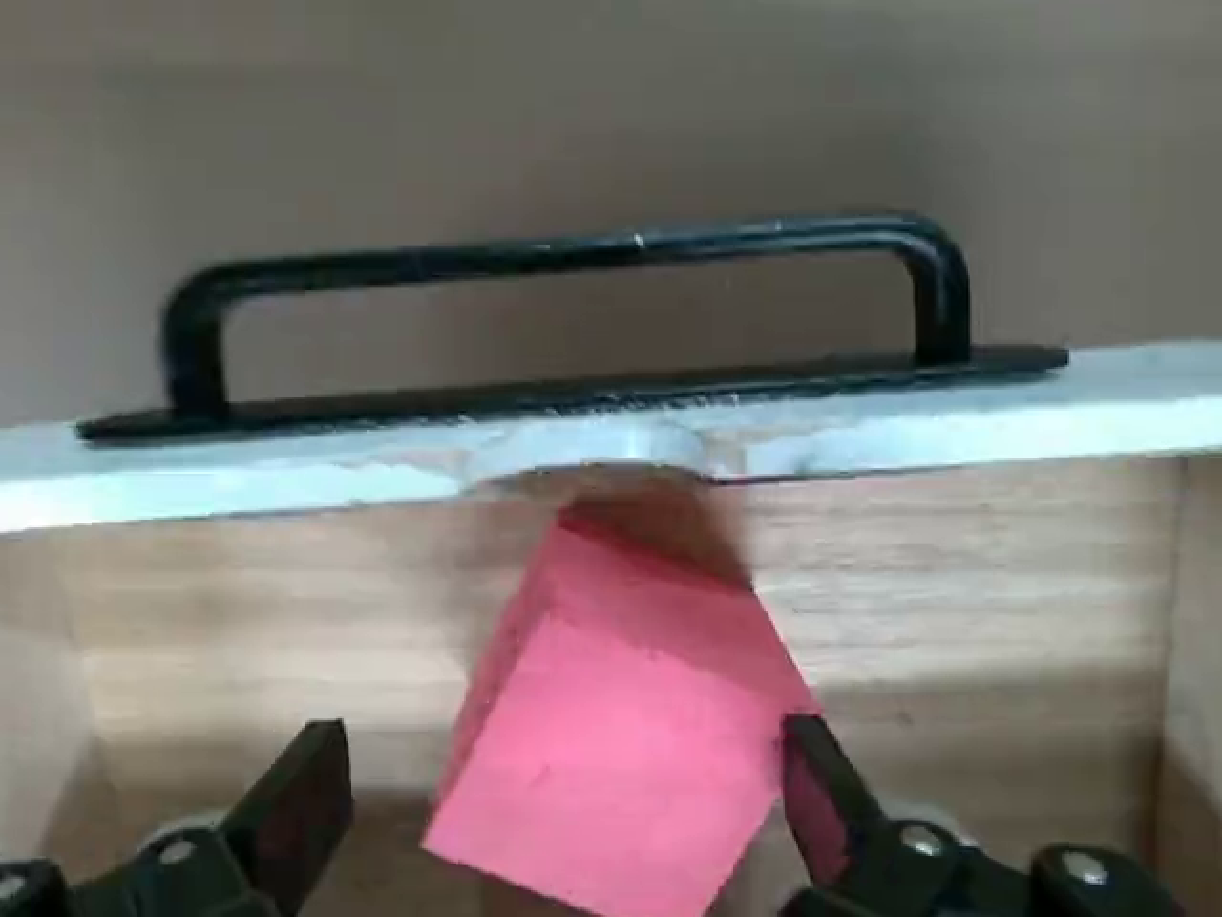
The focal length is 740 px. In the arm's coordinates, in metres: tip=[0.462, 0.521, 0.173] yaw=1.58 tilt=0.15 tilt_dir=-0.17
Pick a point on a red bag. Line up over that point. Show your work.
Red bag: pixel (623, 728)
Going straight down, the gripper lands at: (573, 720)
Error right in the picture ~ 0.011 m
Error up in the picture ~ 0.011 m
Picture right, in the arm's axes = (cos(yaw), sin(yaw)) = (cos(1.58), sin(1.58)) = (-0.009, 1.000)
Picture up, in the arm's axes = (-sin(yaw), cos(yaw)) = (-1.000, -0.009)
Move = error right * picture right + error up * picture up = 0.011 * (-0.009, 1.000) + 0.011 * (-1.000, -0.009) = (-0.011, 0.011) m
Target = tip + move = (0.462, 0.521) + (-0.011, 0.011) = (0.451, 0.532) m
Distance to move = sqrt((-0.011)**2 + 0.011**2) = 0.016 m
Lined up to begin with (within 0.02 m)? 0.016 < 0.02, so yes
